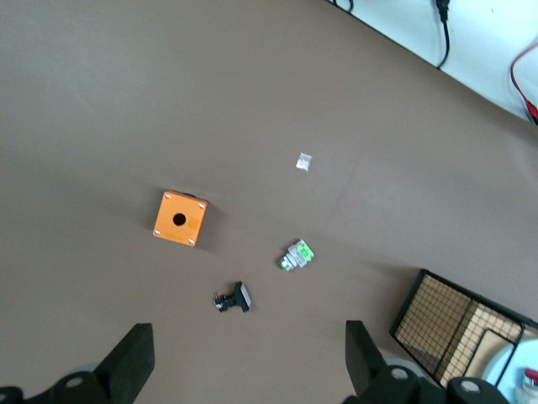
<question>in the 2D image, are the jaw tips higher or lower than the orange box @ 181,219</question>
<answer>lower</answer>
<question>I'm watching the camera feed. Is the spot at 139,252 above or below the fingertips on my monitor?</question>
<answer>above</answer>
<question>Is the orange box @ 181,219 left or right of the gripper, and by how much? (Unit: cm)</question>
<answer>left: 14.3 cm</answer>
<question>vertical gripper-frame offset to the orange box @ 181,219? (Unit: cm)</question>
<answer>up: 0.5 cm</answer>
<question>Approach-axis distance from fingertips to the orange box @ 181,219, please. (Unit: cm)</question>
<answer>38.9 cm</answer>
